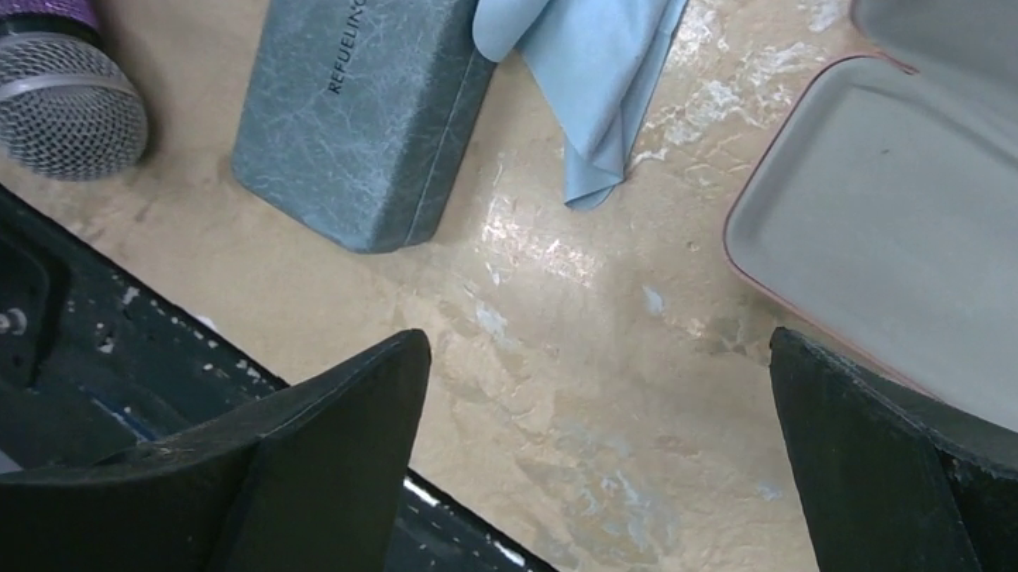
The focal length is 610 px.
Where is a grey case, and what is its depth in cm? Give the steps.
Location: (371, 71)
Edge pixels: (259, 45), (479, 100)
Apparent size = √((479 - 259)² + (100 - 45)²) = 227 px
Physical size ≈ 7.2 cm
Depth = focal length × physical size / apparent size = 610 × 7.2 / 227 = 19.3 cm
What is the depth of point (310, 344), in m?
0.25
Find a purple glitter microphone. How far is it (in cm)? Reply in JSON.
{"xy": [68, 110], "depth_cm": 22.5}
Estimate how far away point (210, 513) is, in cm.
6.8
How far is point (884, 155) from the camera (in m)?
0.17
